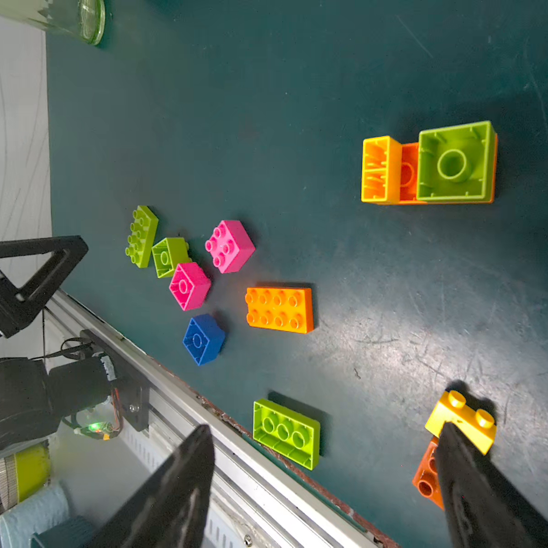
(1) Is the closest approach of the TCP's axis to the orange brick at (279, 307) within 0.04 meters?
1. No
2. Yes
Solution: 1.
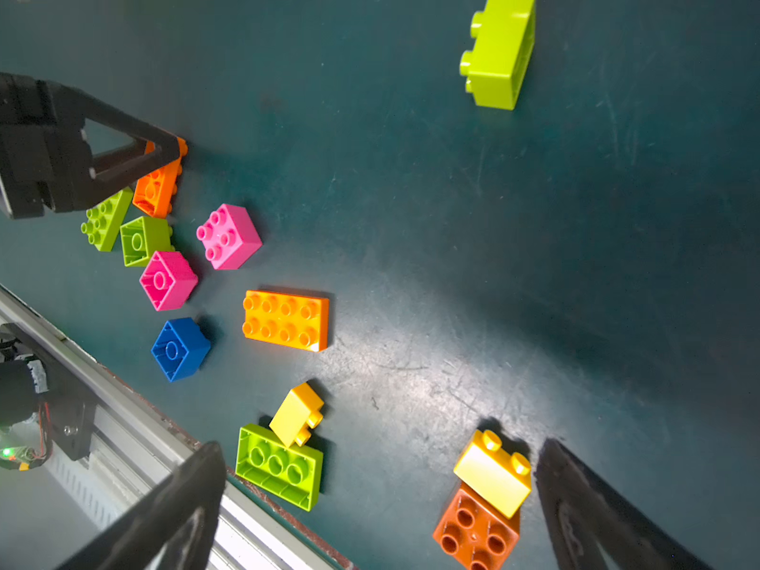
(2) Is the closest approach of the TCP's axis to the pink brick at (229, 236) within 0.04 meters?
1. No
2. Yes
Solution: 1.
